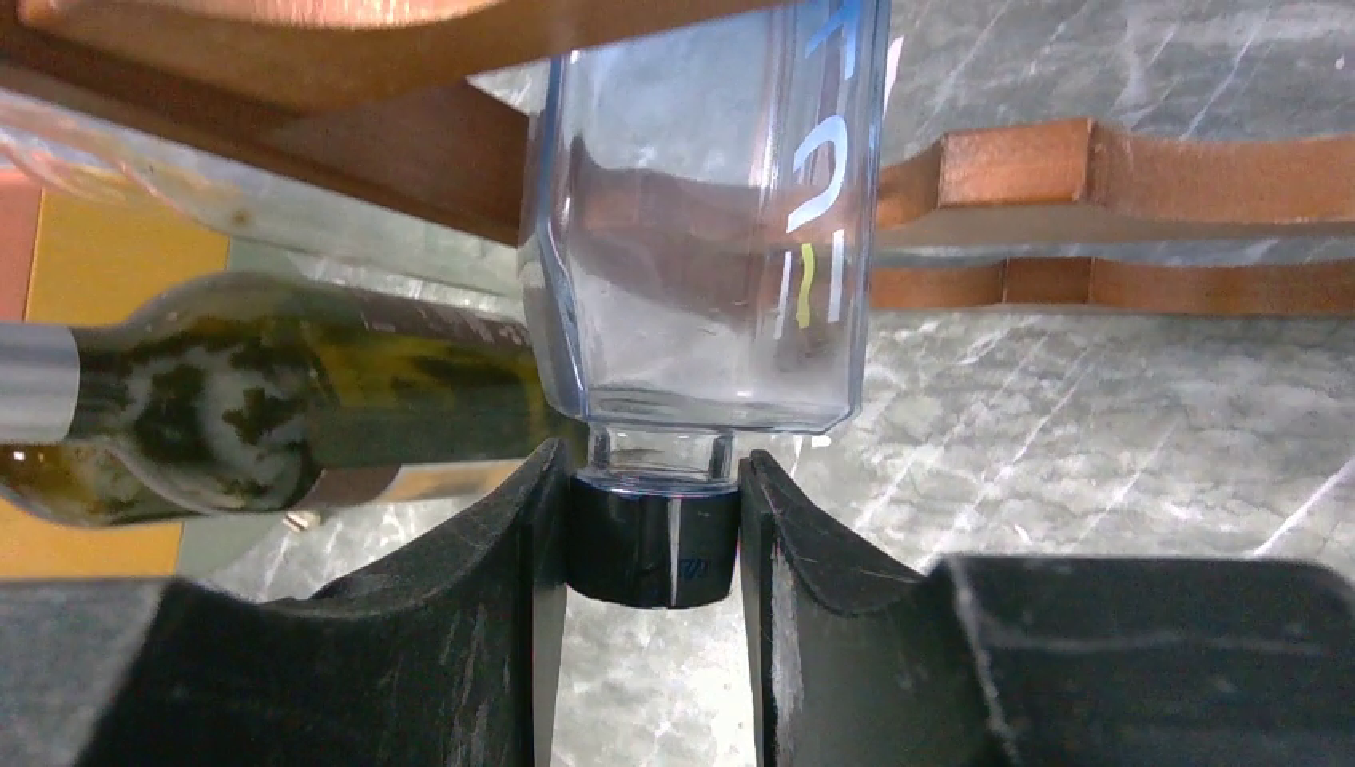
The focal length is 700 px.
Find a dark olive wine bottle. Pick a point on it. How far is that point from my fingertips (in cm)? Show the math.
Where the fingertips would meet: at (663, 467), depth ≈ 14.9 cm
Dark olive wine bottle: at (280, 392), depth ≈ 19.5 cm
Forward = object depth − fingertip depth = 19.5 − 14.9 = 4.6 cm
Right of the fingertips ≈ -11.0 cm
Down from the fingertips ≈ -1.5 cm
Distance = √(forward² + right² + down²) = √(4.6² + (-11.0)² + (-1.5)²) = 12.0 cm
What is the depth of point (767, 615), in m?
0.091
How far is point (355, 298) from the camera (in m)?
0.221
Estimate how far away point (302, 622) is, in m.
0.043
